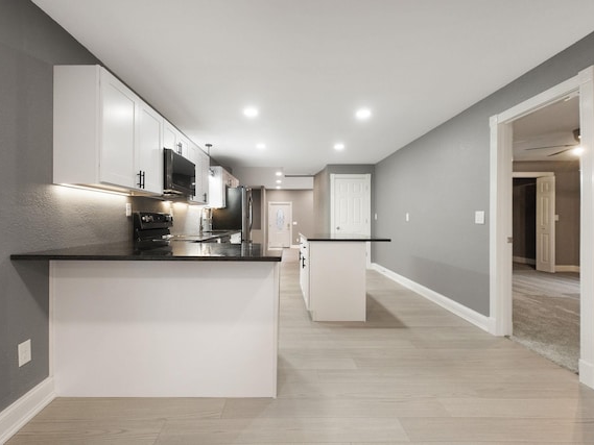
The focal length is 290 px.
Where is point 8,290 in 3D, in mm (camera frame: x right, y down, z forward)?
(-1479, 348, 1448)

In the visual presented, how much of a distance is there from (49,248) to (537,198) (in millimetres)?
8659

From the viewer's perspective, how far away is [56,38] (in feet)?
5.89

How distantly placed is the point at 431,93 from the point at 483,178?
1.03m

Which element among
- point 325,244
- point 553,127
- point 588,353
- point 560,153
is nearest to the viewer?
point 588,353

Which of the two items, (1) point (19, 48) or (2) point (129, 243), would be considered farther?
(2) point (129, 243)

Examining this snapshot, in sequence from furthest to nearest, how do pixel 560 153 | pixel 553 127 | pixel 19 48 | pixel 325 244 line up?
pixel 560 153 > pixel 553 127 > pixel 325 244 > pixel 19 48

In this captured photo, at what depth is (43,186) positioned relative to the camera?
167 centimetres

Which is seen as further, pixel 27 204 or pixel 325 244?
pixel 325 244

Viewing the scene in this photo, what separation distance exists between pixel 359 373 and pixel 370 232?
4.97 meters

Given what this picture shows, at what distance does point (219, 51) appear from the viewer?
7.05 feet

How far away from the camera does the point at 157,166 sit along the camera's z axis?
2680mm

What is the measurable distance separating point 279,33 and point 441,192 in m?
2.98

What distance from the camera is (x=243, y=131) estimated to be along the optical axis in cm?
410

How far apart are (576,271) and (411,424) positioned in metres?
7.03

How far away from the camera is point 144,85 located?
268 centimetres

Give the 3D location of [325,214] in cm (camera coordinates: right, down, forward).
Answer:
(66, -20, 704)

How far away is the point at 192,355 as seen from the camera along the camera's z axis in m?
1.79

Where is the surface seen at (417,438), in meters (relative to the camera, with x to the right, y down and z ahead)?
(0.61, 1.10, 1.51)

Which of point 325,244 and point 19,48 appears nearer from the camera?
point 19,48

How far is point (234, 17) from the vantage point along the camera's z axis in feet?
5.89

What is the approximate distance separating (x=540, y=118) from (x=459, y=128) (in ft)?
3.58

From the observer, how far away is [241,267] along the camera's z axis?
1.78 metres
